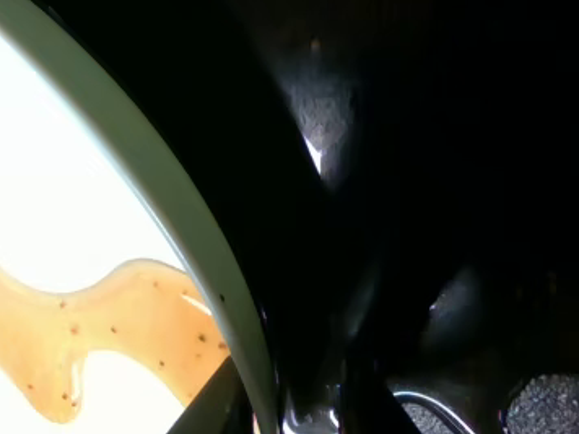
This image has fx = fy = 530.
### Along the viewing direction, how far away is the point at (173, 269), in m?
0.096 m.

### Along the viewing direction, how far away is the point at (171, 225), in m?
0.078 m.

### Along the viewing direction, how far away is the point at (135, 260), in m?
0.098 m.

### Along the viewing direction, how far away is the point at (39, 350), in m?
0.123 m.

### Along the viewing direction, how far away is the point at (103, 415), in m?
0.126 m.

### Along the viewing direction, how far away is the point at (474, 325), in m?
0.085 m.

